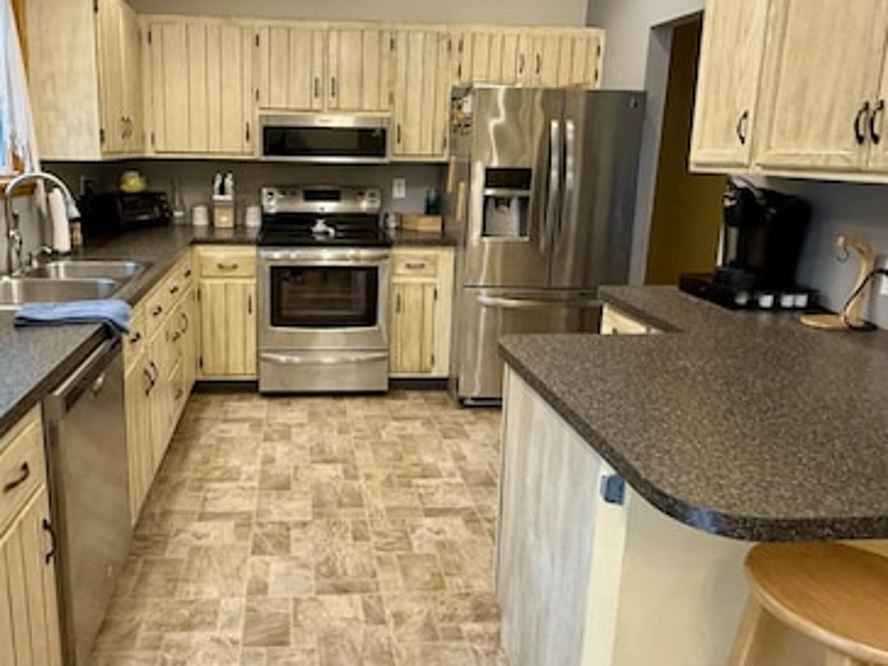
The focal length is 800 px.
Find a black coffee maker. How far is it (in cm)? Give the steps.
Pixel: (757, 250)
Edges: (740, 306), (774, 191)
Span in the image = √((774 − 740)² + (306 − 191)²) = 120 px
Real span ≈ 35.4 cm
Depth = focal length × real span ÷ span in the image = 800 × 35.4 ÷ 120 = 236.0 cm
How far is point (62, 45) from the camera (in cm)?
303.4
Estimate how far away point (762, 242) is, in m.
2.362
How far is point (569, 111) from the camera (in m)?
3.413
